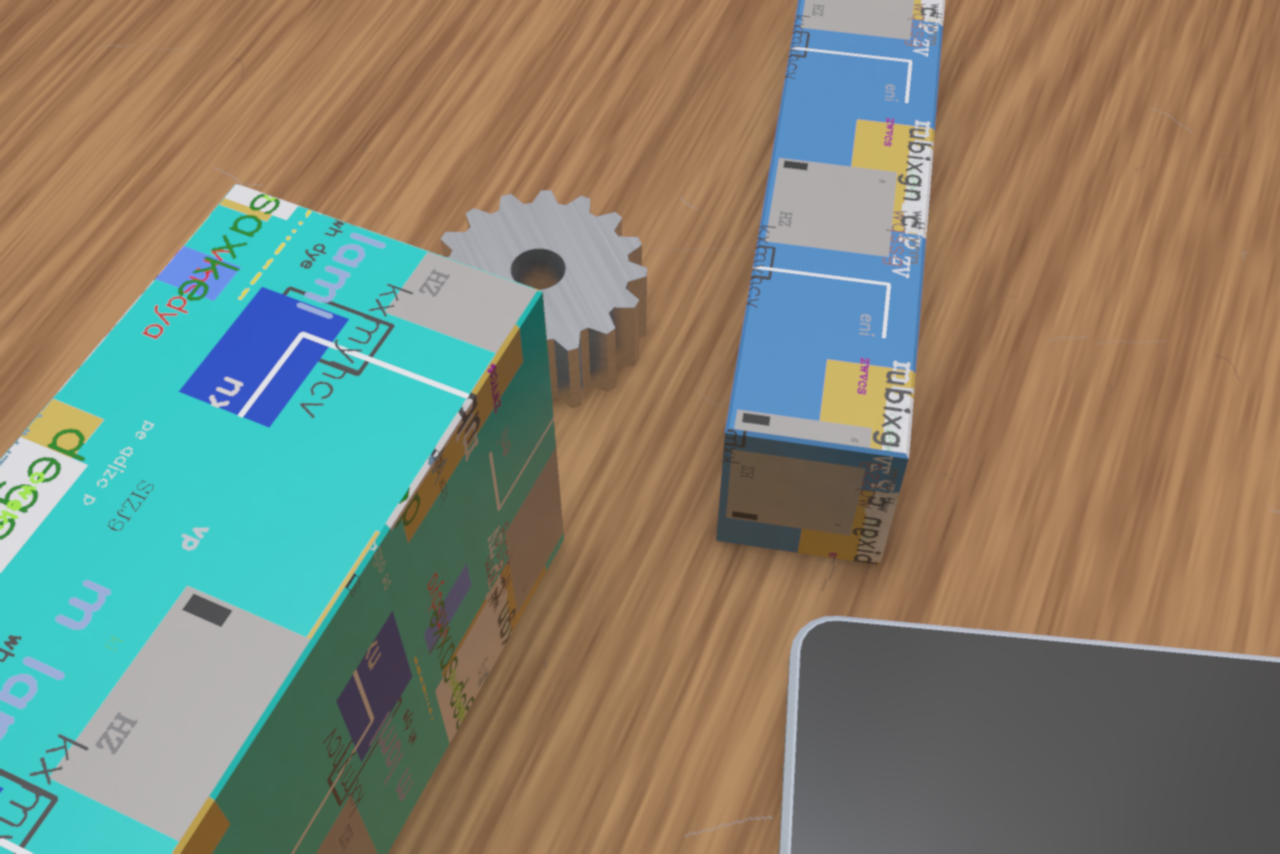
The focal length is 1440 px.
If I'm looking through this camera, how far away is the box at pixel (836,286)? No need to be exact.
13 inches

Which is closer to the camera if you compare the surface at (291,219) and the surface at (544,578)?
the surface at (291,219)

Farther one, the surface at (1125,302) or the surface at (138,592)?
the surface at (1125,302)

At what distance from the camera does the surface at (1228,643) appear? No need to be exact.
13 inches

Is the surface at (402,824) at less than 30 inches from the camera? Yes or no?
yes

